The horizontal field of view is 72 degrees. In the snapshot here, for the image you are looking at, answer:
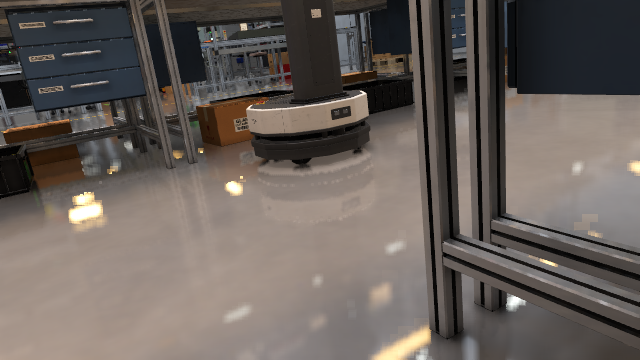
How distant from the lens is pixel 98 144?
331.8 cm

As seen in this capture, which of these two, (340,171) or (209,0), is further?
(209,0)

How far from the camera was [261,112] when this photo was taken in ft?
6.106

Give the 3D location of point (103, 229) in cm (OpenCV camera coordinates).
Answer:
(-69.5, 15.9, 141.5)

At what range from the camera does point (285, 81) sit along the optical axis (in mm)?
8448

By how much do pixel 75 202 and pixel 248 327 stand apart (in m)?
1.319

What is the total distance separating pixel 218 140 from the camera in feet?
8.483

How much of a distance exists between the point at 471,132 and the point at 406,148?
1.284 metres

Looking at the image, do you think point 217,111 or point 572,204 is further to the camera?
point 217,111

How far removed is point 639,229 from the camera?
3.167ft

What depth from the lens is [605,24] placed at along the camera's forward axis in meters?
0.538

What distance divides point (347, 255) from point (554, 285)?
1.826 ft

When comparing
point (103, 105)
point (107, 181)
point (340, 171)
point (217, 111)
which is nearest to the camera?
point (340, 171)

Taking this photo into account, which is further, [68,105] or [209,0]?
[209,0]

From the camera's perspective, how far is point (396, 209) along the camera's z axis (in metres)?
1.263

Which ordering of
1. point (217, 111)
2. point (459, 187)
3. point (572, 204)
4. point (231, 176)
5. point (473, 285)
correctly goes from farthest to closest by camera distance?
point (217, 111) > point (231, 176) > point (459, 187) > point (572, 204) > point (473, 285)

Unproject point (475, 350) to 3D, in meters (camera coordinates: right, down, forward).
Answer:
(0.234, 0.256, 0.663)

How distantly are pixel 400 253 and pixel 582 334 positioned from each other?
0.400m

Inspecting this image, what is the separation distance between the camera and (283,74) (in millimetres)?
8398

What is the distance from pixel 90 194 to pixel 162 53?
4.868 feet

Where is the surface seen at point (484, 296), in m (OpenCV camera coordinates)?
(0.283, 0.201, 0.760)

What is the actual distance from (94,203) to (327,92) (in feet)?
3.432

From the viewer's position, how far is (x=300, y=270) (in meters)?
0.979
